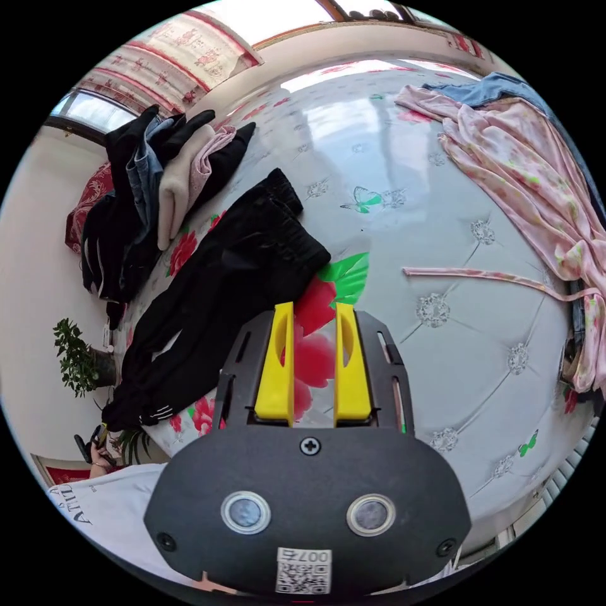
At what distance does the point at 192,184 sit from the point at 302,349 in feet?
1.450

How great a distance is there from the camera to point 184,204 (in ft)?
1.067

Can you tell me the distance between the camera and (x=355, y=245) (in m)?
0.195

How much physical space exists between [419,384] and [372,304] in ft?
0.306

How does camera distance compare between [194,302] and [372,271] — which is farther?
[194,302]

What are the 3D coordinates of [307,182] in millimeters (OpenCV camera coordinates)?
(5, -210, 249)

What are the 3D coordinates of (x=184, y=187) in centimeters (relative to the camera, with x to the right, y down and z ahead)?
(-26.6, -26.8, 28.3)

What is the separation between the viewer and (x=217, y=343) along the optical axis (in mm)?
266

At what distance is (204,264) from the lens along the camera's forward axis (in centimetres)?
30.6

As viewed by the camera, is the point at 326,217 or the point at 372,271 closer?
the point at 372,271

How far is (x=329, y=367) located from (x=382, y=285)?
103 mm

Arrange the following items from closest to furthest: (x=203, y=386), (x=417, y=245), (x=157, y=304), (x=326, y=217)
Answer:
(x=417, y=245) → (x=326, y=217) → (x=203, y=386) → (x=157, y=304)

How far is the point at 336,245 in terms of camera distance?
0.675 ft

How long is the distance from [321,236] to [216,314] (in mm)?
208

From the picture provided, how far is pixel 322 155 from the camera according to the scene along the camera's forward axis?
25.0 cm

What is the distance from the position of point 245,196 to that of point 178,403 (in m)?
0.445

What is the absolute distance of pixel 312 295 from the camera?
0.207 m

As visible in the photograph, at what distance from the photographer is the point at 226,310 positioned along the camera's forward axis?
10.39 inches

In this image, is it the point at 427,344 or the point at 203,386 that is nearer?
the point at 427,344

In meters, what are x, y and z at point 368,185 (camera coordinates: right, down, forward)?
(0.089, -0.170, 0.201)

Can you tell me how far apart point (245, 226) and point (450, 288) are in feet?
0.993

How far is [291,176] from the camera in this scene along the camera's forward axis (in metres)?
0.268

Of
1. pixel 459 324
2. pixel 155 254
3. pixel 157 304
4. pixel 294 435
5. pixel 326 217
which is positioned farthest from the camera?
pixel 155 254
